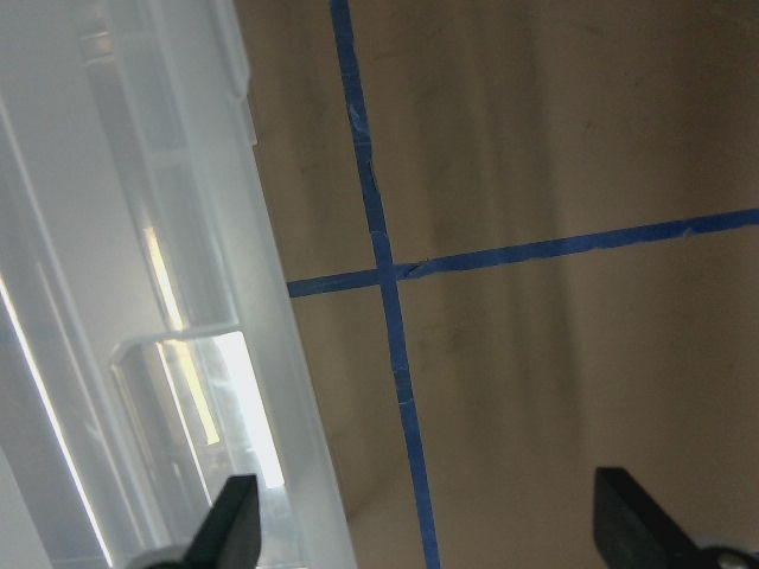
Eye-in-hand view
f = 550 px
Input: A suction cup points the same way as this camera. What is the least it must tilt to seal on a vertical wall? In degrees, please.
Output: 75
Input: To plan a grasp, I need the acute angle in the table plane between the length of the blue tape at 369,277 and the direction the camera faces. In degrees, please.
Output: 77
